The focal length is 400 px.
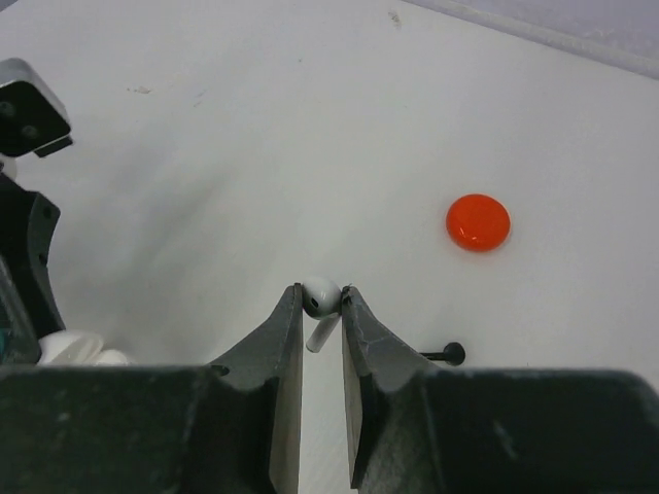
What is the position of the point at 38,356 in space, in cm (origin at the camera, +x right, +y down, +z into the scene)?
(-11.7, 4.3, 16.0)

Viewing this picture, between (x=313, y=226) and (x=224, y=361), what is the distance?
0.263 metres

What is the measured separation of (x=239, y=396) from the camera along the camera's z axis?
1.70 inches

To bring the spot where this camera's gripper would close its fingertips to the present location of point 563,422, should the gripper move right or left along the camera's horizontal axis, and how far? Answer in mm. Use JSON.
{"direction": "right", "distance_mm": 20}

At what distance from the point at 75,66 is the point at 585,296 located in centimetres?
56.0

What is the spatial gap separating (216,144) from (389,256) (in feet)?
0.658

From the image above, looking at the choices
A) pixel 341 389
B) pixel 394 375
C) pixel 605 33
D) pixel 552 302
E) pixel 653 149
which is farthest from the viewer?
pixel 605 33

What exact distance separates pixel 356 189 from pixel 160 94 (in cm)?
24.2

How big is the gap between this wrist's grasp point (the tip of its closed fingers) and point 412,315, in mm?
168

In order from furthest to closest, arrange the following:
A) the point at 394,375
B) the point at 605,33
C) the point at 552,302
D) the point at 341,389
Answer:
the point at 605,33 > the point at 552,302 > the point at 341,389 > the point at 394,375

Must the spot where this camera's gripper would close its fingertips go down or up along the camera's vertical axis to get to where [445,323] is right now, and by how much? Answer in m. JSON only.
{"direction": "down", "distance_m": 0.039}

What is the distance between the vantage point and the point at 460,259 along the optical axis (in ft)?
1.050

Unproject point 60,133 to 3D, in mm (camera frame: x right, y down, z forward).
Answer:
(-164, -70, 242)

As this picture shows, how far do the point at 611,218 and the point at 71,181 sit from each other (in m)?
0.481

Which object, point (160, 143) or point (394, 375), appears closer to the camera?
point (394, 375)

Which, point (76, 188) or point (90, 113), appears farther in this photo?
point (90, 113)

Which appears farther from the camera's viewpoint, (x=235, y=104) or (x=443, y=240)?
(x=235, y=104)

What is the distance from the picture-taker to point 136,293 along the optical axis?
321mm

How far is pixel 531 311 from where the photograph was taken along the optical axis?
0.298m

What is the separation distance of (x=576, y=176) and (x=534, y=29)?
184 millimetres

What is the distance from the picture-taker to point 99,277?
0.329m

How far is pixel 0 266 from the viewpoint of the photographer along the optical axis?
0.580 feet

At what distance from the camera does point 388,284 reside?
0.314 metres

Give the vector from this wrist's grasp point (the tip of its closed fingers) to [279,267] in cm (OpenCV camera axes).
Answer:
(-3.8, -0.2, 17.6)

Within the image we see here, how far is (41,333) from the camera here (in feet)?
0.604

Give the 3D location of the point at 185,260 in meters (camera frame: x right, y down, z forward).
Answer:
(-0.119, 0.010, 0.332)

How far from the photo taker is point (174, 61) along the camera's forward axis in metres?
0.446
